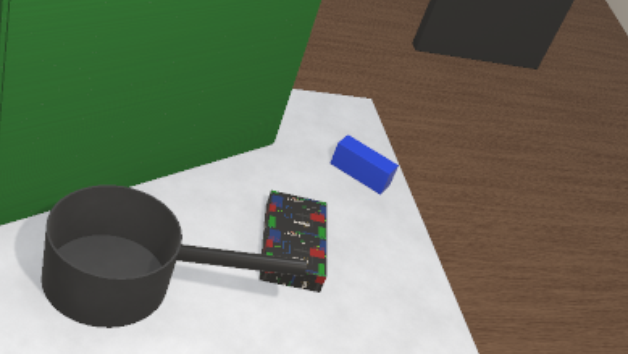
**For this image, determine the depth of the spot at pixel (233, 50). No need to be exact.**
around 123 cm

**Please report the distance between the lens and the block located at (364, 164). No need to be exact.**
around 143 cm

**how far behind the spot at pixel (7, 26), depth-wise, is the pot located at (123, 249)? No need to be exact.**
around 23 cm

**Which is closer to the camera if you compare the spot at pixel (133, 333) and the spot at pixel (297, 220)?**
the spot at pixel (133, 333)

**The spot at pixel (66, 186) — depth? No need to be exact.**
around 119 cm

